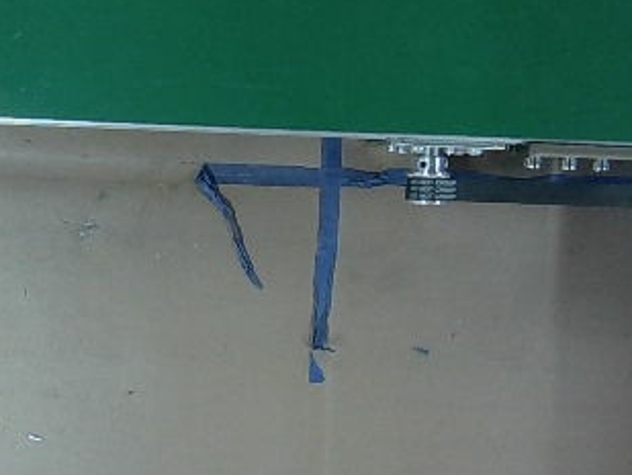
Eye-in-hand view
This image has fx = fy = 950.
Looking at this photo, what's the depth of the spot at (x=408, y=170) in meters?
Approximately 0.47 m
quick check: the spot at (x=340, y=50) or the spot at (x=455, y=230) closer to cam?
The spot at (x=340, y=50)
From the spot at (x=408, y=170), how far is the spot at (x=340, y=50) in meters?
Approximately 0.09 m
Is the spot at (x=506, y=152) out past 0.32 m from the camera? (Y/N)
Y
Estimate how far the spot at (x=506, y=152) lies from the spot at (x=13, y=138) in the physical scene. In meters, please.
Approximately 0.23 m
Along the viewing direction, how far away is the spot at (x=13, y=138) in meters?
Approximately 0.45 m
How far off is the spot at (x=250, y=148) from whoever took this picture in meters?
Approximately 0.46 m
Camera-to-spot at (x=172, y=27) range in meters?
Approximately 0.39 m
